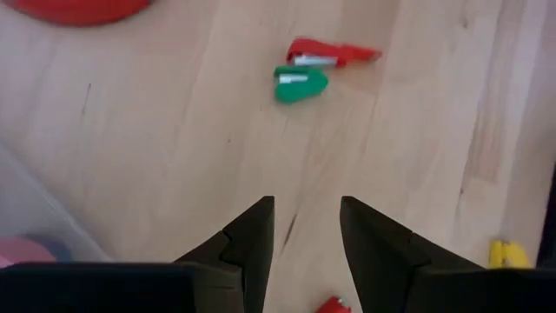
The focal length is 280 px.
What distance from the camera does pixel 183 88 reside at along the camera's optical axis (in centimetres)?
21.0

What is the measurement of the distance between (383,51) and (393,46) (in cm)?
1.1

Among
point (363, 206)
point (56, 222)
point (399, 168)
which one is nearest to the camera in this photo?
point (363, 206)

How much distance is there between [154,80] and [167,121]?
0.103ft

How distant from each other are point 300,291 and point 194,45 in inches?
8.13

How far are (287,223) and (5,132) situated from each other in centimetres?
20.6

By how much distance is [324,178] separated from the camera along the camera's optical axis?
0.742ft

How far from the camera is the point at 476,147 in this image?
0.825 feet

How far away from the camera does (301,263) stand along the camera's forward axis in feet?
0.72

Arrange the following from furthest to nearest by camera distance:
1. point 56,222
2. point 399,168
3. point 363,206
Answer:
point 399,168
point 56,222
point 363,206

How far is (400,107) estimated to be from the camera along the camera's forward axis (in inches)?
9.41

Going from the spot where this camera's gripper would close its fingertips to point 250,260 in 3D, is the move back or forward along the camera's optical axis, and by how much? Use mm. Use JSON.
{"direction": "back", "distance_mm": 46}

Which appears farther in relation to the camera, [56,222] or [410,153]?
[410,153]

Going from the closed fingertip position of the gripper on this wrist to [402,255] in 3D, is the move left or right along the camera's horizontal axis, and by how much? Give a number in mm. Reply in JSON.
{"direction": "right", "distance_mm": 17}

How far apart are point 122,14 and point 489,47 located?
309 millimetres

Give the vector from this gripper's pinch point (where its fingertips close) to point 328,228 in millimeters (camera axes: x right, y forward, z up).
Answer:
(29, 116, -36)

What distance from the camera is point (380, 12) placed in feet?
0.78

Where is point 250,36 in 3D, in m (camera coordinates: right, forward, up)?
(-0.023, 0.219, 0.096)

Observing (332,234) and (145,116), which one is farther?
(332,234)

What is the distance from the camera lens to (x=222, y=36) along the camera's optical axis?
21.5 centimetres

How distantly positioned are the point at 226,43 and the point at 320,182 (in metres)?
0.13

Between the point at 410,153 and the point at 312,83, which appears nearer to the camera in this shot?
the point at 312,83

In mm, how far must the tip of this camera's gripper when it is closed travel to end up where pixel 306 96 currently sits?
123

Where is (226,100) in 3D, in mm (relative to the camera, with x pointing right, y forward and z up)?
(-41, 215, 45)

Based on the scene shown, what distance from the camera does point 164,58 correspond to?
0.21m

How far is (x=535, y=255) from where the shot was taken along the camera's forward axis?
0.26m

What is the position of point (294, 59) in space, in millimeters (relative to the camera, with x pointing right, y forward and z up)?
(11, 212, 75)
